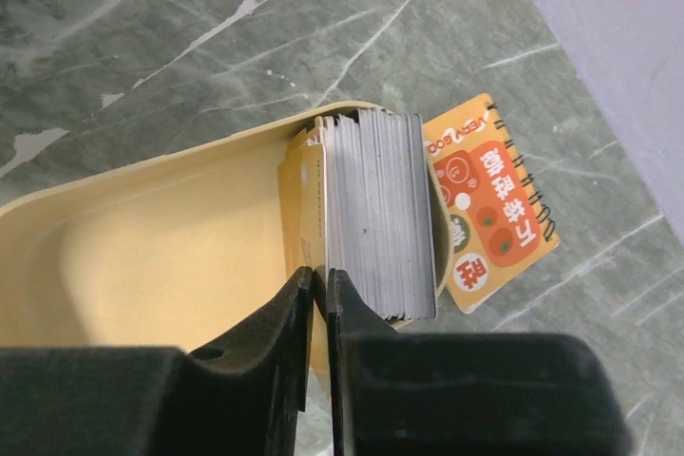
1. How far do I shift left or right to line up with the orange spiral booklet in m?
Right by 0.095 m
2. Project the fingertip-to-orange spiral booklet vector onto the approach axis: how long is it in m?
0.089 m
